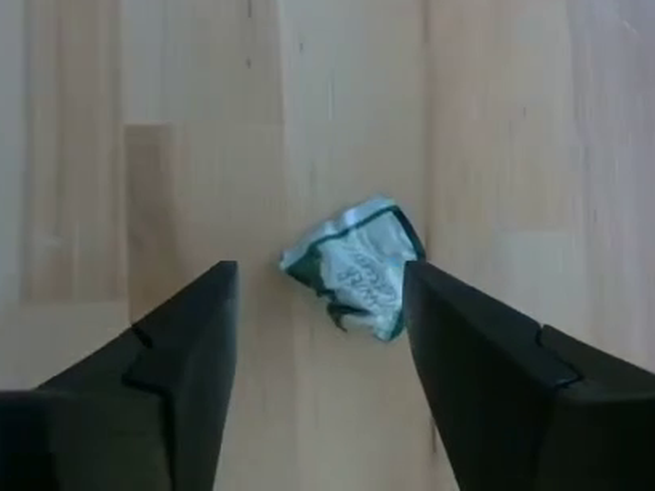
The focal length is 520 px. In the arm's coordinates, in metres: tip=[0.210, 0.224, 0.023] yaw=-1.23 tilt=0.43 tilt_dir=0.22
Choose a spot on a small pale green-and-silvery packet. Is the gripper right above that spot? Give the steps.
Small pale green-and-silvery packet: pixel (348, 258)
Where the gripper would land: (318, 278)
Error right in the picture ≈ 0.008 m
Error up in the picture ≈ 0.005 m
Picture right, in the arm's axes = (cos(yaw), sin(yaw)) = (cos(-1.23), sin(-1.23)) = (0.334, -0.942)
Picture up, in the arm's axes = (-sin(yaw), cos(yaw)) = (0.942, 0.334)
Move = error right × picture right + error up × picture up = 0.008 × (0.334, -0.942) + 0.005 × (0.942, 0.334) = (0.007, -0.006) m
New position = tip + move = (0.210, 0.224) + (0.007, -0.006) = (0.217, 0.218) m
Length of the move = √(0.007² + (-0.006)²) = 0.009 m
Lined up (within 0.02 m)? 0.009 < 0.02, so yes
